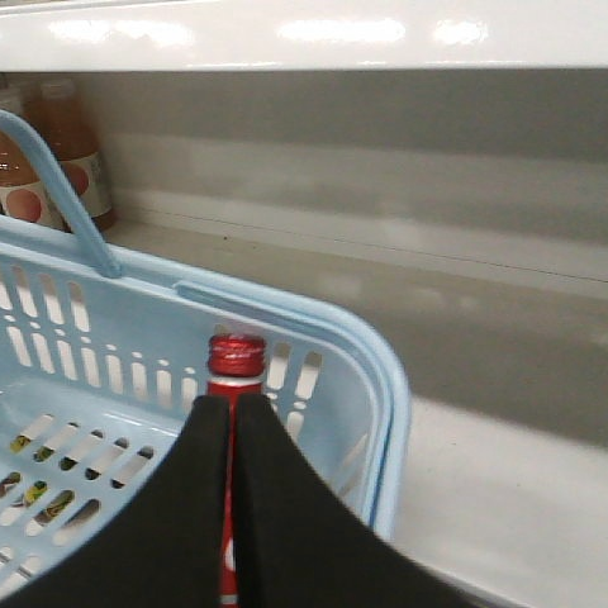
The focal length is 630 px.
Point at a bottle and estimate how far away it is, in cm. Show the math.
Pixel: (71, 138)
Edges: (48, 81), (107, 228)
Apparent size = √((107 − 48)² + (228 − 81)²) = 158 px
True size ≈ 19.6 cm
Depth = focal length × true size ÷ apparent size = 630 × 19.6 ÷ 158 = 78.2 cm
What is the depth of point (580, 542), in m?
0.355
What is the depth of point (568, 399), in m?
0.463
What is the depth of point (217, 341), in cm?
31.7
